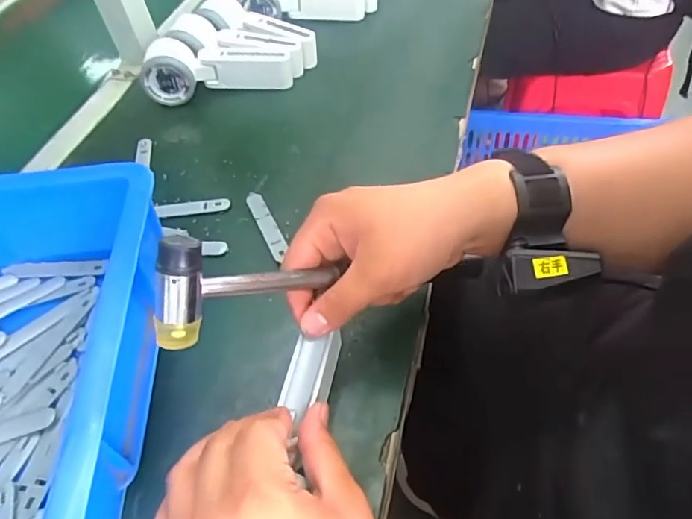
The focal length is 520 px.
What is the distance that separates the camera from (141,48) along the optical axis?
0.641 metres

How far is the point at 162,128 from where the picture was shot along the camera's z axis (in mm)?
585

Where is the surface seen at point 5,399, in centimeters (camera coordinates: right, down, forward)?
(-24.4, 10.0, 37.1)

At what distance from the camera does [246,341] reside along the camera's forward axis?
395mm

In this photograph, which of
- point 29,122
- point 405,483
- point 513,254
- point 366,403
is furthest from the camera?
point 29,122

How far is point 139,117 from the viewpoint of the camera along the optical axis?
58.6 centimetres

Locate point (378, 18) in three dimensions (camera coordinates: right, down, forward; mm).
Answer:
(45, -334, 717)

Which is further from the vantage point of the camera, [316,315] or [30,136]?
[30,136]

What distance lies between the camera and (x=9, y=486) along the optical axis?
0.332 metres

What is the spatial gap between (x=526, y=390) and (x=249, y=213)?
0.332 meters

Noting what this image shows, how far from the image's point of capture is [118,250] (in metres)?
0.394

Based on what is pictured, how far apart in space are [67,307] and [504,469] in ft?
1.234

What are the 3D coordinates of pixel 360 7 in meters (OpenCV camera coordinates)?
(0.019, -0.337, 0.693)

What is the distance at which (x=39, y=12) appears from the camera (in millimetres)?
1056

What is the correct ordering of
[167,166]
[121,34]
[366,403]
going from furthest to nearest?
[121,34] > [167,166] > [366,403]

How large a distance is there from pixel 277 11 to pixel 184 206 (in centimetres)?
33.1

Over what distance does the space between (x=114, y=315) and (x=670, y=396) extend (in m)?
0.357

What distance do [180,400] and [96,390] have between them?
0.184ft

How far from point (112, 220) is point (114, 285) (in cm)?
6.3

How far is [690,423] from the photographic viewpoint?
10.03 inches

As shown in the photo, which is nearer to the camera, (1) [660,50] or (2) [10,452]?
(2) [10,452]

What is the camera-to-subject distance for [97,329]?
1.275 feet
